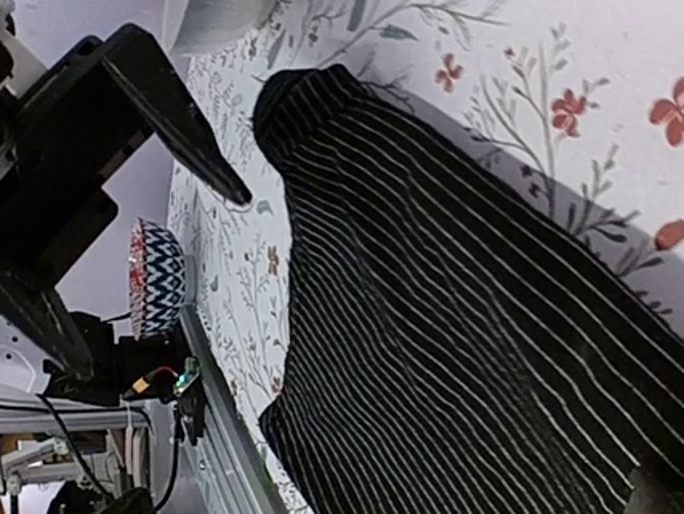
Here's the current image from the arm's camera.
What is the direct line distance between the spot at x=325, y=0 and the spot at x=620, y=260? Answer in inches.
8.6 inches

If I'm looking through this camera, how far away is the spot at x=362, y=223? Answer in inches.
8.2 inches

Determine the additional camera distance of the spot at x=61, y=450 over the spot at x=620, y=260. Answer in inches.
43.5 inches

